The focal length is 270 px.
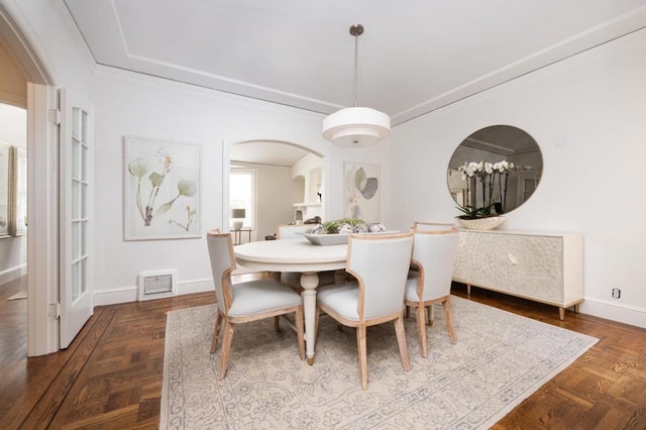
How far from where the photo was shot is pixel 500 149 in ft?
10.8

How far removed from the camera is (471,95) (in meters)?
3.56

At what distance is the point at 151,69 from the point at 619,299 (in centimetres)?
524

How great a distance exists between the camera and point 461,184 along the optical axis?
3.69 metres

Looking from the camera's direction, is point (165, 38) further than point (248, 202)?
No

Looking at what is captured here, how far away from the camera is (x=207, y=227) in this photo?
3.38 meters

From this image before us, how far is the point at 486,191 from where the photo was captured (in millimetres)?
3418

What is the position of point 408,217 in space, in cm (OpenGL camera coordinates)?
(146, -4, -455)

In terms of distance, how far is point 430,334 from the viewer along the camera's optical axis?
7.18 ft

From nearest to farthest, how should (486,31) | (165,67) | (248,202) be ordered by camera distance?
(486,31), (165,67), (248,202)

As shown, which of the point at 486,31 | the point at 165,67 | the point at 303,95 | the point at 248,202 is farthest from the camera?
the point at 248,202

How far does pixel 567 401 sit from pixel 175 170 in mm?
3886

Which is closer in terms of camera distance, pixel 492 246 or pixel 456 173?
pixel 492 246

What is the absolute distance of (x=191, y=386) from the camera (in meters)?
1.54

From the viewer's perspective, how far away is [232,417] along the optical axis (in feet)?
4.29

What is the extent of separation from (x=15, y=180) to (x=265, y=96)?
3.95 metres

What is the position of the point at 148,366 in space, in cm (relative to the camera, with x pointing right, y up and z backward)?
(-114, -100, -174)

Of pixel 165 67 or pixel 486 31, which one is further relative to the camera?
pixel 165 67

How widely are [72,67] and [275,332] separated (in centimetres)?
283

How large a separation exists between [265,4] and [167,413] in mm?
2771

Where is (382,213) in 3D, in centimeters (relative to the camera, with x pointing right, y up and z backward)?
(108, 3, -483)

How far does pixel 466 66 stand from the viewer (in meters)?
2.92

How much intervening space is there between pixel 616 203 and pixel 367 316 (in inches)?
106
